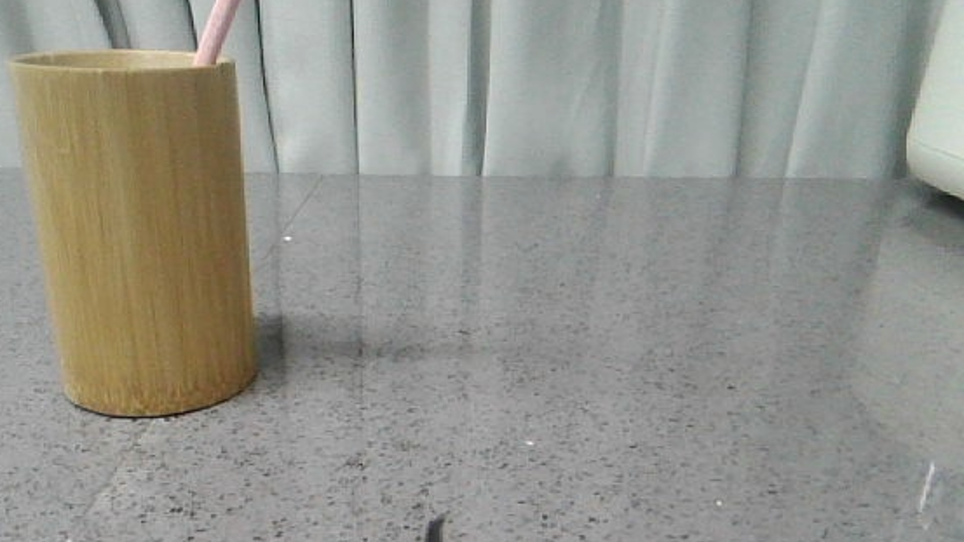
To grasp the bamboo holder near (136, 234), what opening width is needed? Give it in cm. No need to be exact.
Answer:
About 8cm, judging by the image.
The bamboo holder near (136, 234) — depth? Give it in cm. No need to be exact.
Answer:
Estimated at 31cm.
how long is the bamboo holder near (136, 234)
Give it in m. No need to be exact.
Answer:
Roughly 0.15m.
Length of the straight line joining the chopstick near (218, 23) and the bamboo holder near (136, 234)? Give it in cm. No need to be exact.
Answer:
That's roughly 8cm.
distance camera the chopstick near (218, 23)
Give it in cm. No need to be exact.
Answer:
Maybe 31cm.
